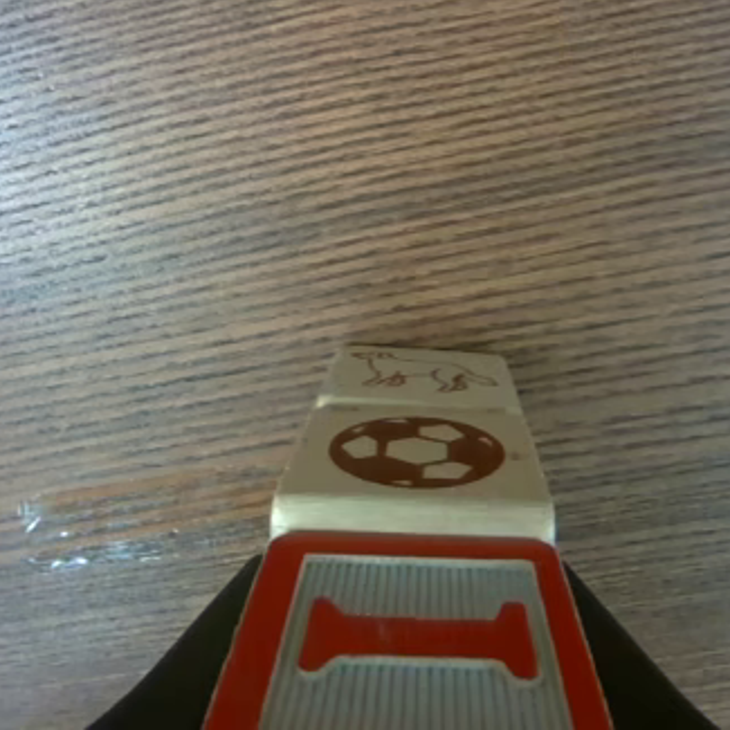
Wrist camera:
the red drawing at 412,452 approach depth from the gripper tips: 0.010 m.
